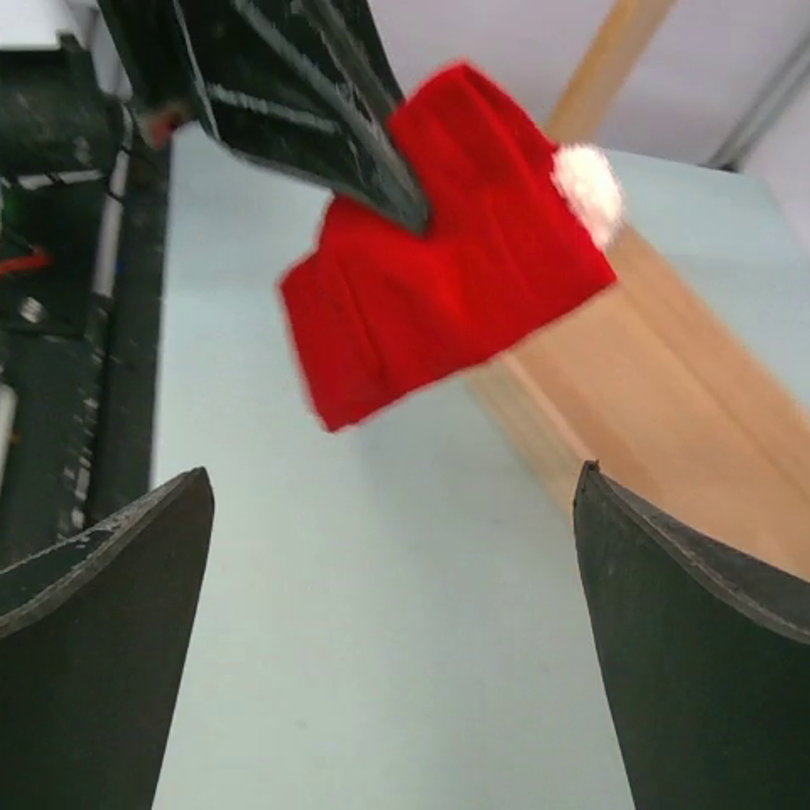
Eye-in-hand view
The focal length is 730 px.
Prompt: To spot the white pompom near the beginning of an edge-to-edge sweep of the photo, should the sweep begin at the left or right edge? Answer in JSON.
Response: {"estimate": "right"}

Prompt: If a robot mixed up left and right and fetched what it thought was the left one of the pinched red sock at (410, 304) and the white pompom in this image, which would it bring, the pinched red sock at (410, 304) or the white pompom? Answer in JSON.
Response: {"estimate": "the white pompom"}

Prompt: Suppose the gripper picks items starting from the bottom of the frame and working up. Which of the pinched red sock at (410, 304) or the white pompom does it pick second? Answer in JSON.
Response: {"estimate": "the white pompom"}

Prompt: Using top-left origin pixel coordinates, which of the white pompom or the pinched red sock at (410, 304) has the minimum vertical coordinate? Answer in JSON.
Response: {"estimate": "the white pompom"}

